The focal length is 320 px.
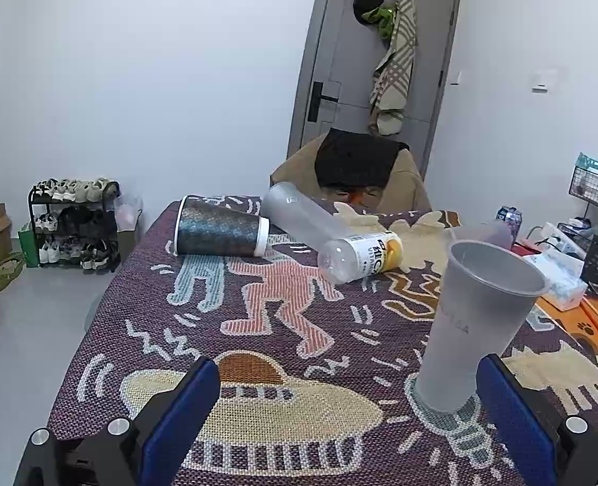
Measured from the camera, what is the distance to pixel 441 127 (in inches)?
70.68

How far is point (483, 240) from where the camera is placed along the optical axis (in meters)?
0.595

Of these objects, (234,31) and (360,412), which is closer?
(360,412)

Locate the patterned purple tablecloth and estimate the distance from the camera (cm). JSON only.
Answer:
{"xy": [294, 483], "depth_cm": 18.6}

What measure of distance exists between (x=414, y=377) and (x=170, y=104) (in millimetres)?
1848

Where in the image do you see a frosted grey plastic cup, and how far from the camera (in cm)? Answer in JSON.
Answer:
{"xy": [478, 320], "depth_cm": 19.6}

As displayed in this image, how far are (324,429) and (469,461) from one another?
0.428 feet

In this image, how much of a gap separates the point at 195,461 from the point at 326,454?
0.334ft

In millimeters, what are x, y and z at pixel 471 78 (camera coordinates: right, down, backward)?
(919, -956, -1458)

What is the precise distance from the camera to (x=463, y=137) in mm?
1564

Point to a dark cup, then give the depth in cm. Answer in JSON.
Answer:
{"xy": [221, 233], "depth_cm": 45.8}

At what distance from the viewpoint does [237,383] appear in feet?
0.889

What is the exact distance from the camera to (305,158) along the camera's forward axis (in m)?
1.206

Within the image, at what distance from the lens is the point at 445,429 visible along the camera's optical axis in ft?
0.764

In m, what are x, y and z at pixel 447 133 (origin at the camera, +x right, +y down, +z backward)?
(0.867, -0.673, -1.714)

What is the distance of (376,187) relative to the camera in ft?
3.681

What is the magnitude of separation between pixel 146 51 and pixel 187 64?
28.8 centimetres

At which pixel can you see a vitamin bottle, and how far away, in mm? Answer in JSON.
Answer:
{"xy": [362, 257], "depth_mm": 437}

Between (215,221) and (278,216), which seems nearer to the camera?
(215,221)

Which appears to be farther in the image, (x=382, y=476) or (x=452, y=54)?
(x=452, y=54)

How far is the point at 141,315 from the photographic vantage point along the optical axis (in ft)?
1.085

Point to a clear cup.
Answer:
(294, 212)
